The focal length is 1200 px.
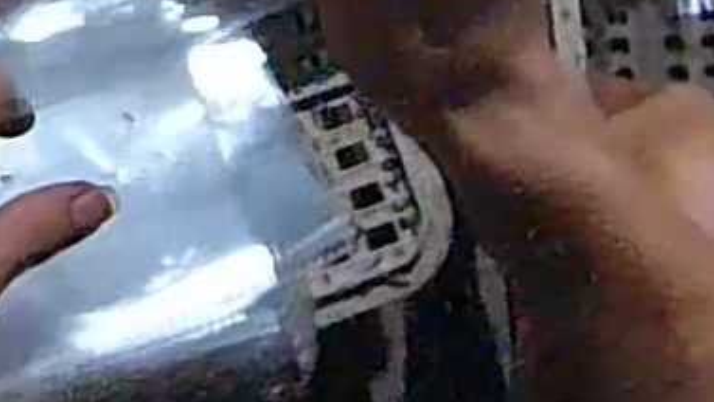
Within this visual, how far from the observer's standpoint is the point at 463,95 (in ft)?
1.00

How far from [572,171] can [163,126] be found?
239 mm

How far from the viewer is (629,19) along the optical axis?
85.4 cm

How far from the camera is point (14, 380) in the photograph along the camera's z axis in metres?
0.47

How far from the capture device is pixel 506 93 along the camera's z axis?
0.30 meters

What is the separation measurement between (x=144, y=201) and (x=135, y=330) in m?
0.06

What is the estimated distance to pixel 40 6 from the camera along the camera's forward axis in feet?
1.59

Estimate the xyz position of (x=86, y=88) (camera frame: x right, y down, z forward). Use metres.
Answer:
(-0.114, -0.047, 0.493)

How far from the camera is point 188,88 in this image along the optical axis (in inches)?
19.90

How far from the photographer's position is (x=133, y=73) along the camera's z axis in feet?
1.64

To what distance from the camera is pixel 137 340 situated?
0.49 m

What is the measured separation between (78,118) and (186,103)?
0.05 meters

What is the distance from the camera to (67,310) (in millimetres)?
485

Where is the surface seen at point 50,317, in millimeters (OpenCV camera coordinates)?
(-126, 48, 482)

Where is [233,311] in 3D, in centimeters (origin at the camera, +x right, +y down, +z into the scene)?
(-5.1, 4.6, 49.1)

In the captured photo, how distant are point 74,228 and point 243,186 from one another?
0.16 metres
